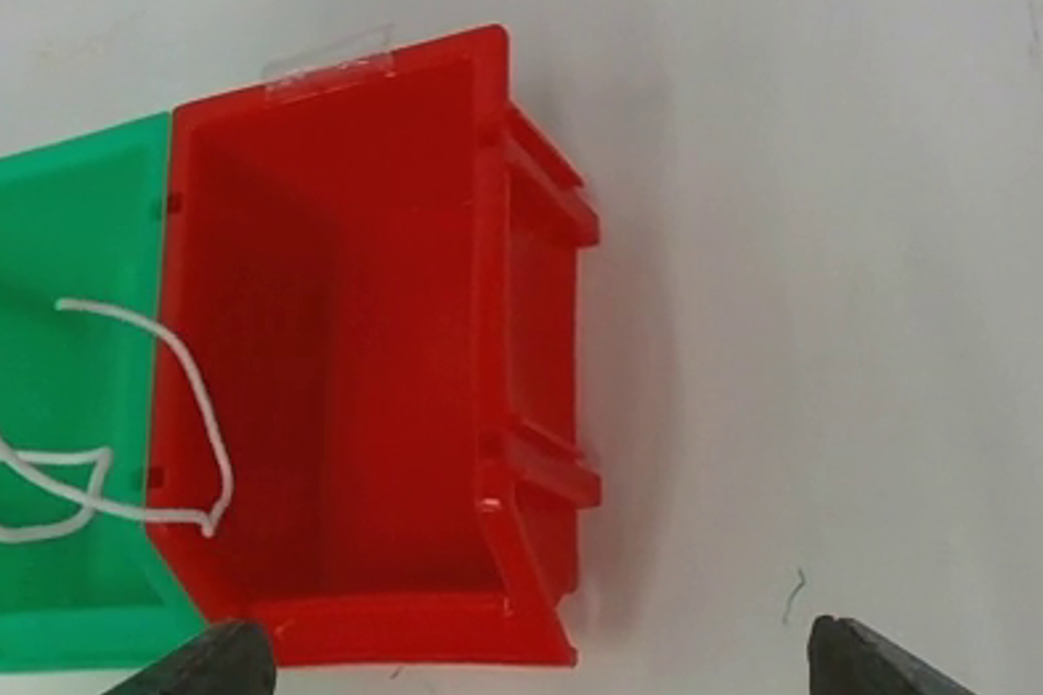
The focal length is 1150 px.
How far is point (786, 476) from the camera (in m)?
0.35
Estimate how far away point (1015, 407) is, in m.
0.32
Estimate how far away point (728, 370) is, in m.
0.36
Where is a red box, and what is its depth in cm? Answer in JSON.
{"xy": [380, 221], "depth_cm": 41.8}
